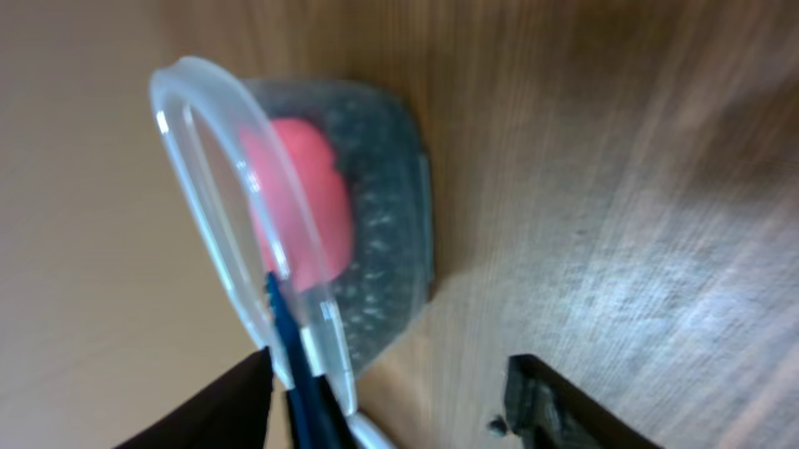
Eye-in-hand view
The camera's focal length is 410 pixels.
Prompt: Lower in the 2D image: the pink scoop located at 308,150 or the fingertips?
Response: the fingertips

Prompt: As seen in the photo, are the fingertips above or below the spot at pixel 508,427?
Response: above

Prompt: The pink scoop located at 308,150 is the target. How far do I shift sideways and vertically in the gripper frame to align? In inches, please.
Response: left by 1.1 in / up by 1.5 in

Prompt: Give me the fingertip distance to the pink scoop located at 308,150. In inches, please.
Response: 2.9 in

